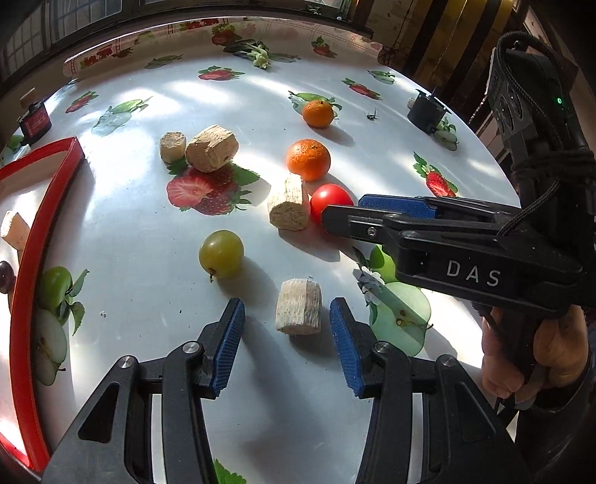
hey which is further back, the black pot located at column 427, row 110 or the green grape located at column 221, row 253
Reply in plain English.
The black pot is the farther one.

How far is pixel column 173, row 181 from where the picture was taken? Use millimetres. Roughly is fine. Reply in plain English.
Depth: 166 mm.

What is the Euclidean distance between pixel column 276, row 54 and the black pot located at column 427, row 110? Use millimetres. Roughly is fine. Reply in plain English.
It's about 350 mm.

